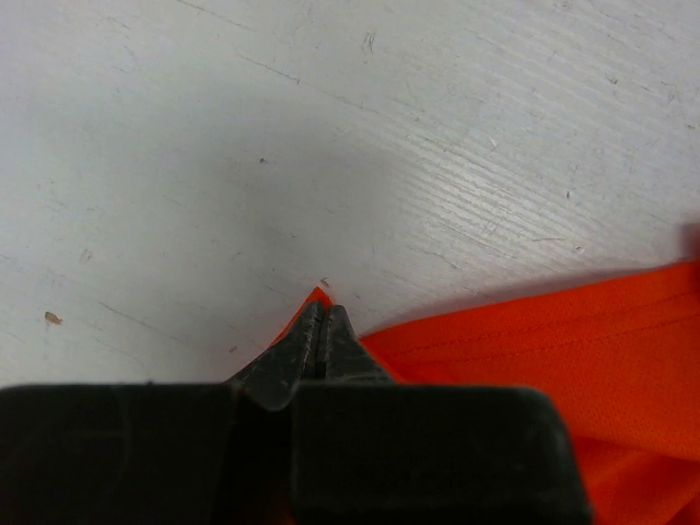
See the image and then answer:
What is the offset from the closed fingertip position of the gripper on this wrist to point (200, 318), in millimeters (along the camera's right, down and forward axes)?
(-47, 3, 9)

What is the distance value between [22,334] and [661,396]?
232 mm

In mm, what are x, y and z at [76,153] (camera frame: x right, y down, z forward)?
(-95, -40, 151)

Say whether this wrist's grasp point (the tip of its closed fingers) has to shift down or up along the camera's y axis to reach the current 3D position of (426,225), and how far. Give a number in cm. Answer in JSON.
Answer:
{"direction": "up", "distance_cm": 3.1}

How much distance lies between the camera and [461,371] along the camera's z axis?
0.491ft

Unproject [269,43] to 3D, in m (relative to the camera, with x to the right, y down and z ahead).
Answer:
(-0.024, -0.074, 0.141)

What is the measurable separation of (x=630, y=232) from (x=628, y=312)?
1.06 inches

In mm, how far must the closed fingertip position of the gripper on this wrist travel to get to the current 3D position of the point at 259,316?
26

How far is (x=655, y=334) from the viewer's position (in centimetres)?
14.1

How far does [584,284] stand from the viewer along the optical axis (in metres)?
0.145

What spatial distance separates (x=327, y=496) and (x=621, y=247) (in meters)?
0.151

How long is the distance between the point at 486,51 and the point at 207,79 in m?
0.092

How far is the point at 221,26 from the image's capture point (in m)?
0.141

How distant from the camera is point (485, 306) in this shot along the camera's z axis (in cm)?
14.8

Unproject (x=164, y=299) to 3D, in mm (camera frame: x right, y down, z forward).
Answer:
(-65, 12, 158)

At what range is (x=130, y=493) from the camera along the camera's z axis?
0.098ft

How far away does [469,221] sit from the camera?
146 millimetres

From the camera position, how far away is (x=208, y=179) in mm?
150

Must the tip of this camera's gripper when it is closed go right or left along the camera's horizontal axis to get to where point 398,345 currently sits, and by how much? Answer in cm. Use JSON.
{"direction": "right", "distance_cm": 2.5}

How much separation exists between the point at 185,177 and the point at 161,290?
4.2 centimetres

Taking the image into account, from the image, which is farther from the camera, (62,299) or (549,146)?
(62,299)

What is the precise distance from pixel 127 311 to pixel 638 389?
0.597ft

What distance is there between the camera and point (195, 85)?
145mm
